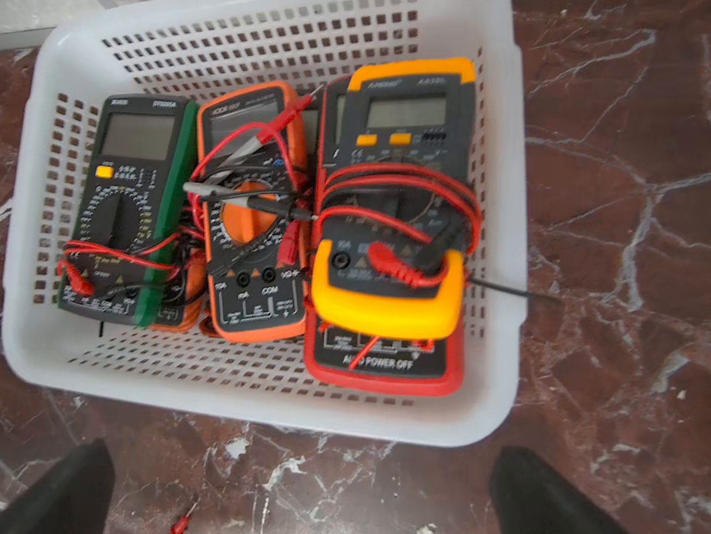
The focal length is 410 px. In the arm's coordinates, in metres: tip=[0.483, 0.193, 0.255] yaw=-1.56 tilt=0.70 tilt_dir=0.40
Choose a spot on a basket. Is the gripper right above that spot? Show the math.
Basket: pixel (265, 417)
Spot straight below the gripper: (371, 376)
Offset right in the picture ≈ -0.063 m
Offset up in the picture ≈ -0.026 m
Picture right, in the arm's axes = (cos(yaw), sin(yaw)) = (cos(-1.56), sin(-1.56)) = (0.011, -1.000)
Picture up, in the arm's axes = (-sin(yaw), cos(yaw)) = (1.000, 0.011)
Move = offset right × picture right + offset up × picture up = -0.063 × (0.011, -1.000) + (-0.026) × (1.000, 0.011) = (-0.027, 0.063) m
Goal = tip + move = (0.483, 0.193) + (-0.027, 0.063) = (0.456, 0.256) m
Length of the move = √((-0.027)² + 0.063²) = 0.069 m
Lined up (within 0.02 m)? 0.069 ≥ 0.02, so no
